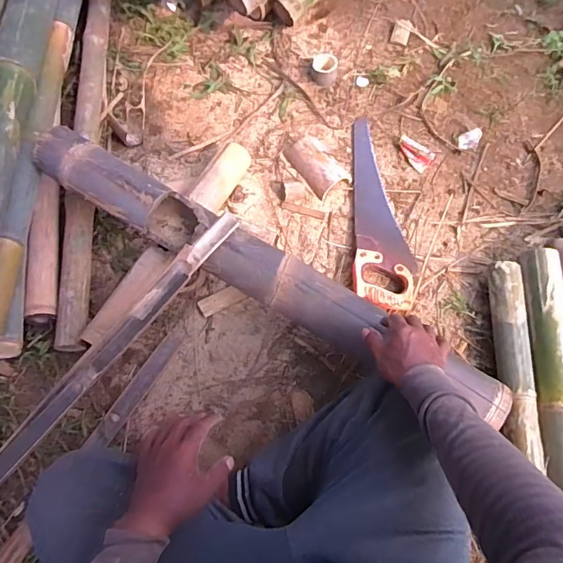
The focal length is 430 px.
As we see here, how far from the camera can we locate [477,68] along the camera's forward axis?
1.070 m

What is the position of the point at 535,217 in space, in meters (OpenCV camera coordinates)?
(0.526, -0.133, 0.897)

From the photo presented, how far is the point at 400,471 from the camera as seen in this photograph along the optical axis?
1.804 feet

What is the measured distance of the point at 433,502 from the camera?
54.1cm

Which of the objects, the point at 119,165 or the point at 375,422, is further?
the point at 119,165

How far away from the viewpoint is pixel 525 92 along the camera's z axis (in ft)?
3.382

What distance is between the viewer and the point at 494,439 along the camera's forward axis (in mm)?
453

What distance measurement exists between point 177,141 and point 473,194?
0.675 m

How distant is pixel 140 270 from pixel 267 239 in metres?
0.254

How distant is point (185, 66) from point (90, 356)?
79.2cm

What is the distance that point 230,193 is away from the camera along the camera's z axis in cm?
90.6

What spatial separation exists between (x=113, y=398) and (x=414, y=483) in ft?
1.756

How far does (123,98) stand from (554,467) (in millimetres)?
1163

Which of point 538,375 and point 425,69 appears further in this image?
point 425,69

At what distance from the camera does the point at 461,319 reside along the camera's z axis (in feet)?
2.731

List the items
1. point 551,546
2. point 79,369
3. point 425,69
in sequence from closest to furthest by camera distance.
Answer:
point 551,546 < point 79,369 < point 425,69

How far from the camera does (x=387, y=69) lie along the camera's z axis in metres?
1.063

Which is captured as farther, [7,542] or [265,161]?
[265,161]

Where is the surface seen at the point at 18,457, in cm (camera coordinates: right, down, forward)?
(-39.2, 26.2, 64.8)

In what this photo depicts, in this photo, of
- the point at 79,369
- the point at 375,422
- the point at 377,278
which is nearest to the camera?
the point at 375,422

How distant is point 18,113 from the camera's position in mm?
761

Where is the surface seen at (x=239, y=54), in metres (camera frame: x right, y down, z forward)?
(-0.106, -0.578, 1.104)

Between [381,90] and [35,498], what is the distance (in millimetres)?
1042
